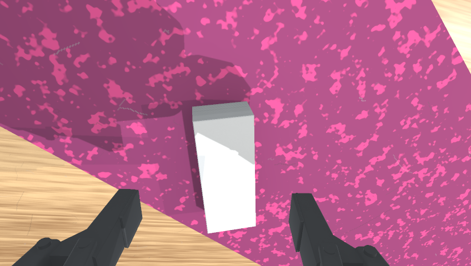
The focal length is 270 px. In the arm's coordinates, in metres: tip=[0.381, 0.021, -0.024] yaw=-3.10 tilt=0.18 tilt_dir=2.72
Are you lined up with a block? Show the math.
Block: pixel (226, 164)
Spot straight below the gripper: (211, 171)
Gap right in the image ≈ 0.009 m
Gap up in the image ≈ 0.005 m
Image right, in the arm's axes = (cos(yaw), sin(yaw)) = (cos(-3.10), sin(-3.10)) = (-0.999, -0.042)
Image up, in the arm's axes = (-sin(yaw), cos(yaw)) = (0.042, -0.999)
Move = gap right · image right + gap up · image up = 0.009 · (-0.999, -0.042) + 0.005 · (0.042, -0.999) = (-0.009, -0.005) m
Target = tip + move = (0.381, 0.021) + (-0.009, -0.005) = (0.372, 0.016) m
Distance to move = √((-0.009)² + (-0.005)²) = 0.010 m
Lined up (within 0.02 m)? 0.010 < 0.02, so yes
